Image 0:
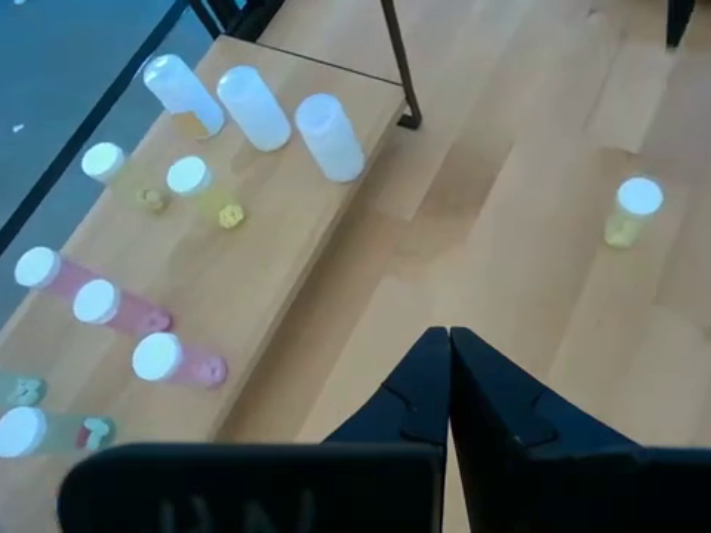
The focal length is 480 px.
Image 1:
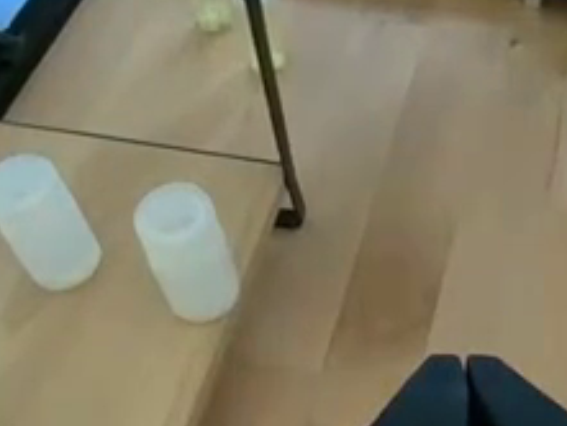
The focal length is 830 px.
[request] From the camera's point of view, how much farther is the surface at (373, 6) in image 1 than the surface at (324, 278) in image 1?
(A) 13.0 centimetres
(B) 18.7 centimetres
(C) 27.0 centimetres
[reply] A
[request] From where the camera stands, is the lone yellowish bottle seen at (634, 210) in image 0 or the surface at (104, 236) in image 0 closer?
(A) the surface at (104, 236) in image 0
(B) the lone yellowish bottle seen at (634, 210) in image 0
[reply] B
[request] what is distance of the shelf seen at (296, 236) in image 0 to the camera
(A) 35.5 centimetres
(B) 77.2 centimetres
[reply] A
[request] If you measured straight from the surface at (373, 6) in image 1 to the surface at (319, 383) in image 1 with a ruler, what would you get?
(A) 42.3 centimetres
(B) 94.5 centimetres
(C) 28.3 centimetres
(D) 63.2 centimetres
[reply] C
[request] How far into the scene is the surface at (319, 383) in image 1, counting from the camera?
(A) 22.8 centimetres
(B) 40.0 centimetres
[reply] B
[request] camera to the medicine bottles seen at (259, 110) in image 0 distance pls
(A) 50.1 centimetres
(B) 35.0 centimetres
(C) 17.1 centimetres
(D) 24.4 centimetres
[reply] B
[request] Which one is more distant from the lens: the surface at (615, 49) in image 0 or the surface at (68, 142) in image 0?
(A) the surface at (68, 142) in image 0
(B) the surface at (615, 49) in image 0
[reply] A
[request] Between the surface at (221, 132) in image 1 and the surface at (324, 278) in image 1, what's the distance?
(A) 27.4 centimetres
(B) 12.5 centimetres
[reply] B
